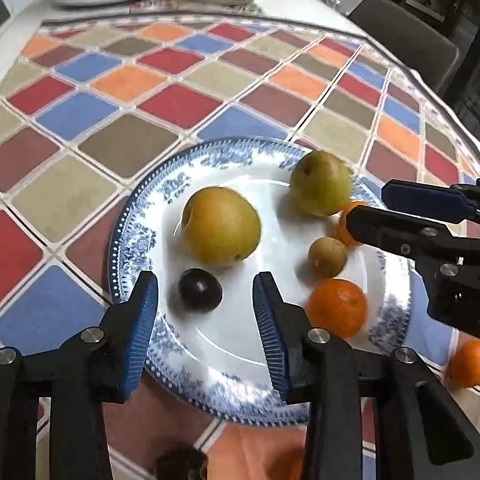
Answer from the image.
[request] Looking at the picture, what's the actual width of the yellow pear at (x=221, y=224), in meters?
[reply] approximately 0.048 m
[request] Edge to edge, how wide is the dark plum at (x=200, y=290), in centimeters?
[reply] approximately 2.5 cm
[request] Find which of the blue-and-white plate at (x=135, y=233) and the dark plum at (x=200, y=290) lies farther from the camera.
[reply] the blue-and-white plate
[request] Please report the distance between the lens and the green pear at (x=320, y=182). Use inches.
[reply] approximately 7.7 in
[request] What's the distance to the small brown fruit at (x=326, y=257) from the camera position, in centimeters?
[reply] approximately 18.0 cm
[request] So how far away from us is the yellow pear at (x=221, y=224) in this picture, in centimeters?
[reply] approximately 16.3 cm
